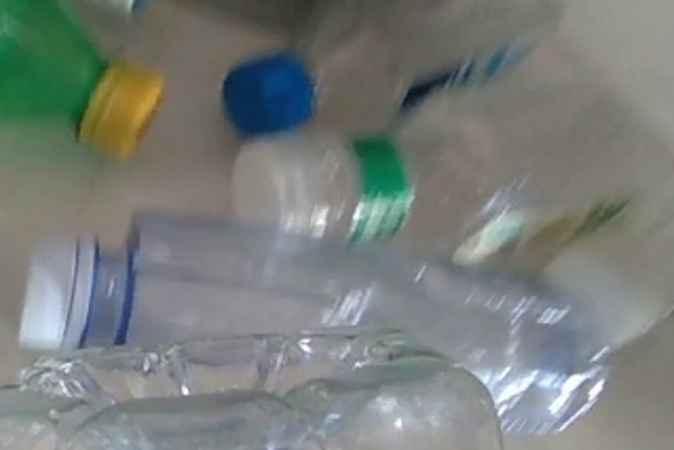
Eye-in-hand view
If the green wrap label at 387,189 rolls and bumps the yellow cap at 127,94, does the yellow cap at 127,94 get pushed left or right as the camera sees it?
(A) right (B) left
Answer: B
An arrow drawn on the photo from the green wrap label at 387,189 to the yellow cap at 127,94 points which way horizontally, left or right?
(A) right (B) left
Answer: B
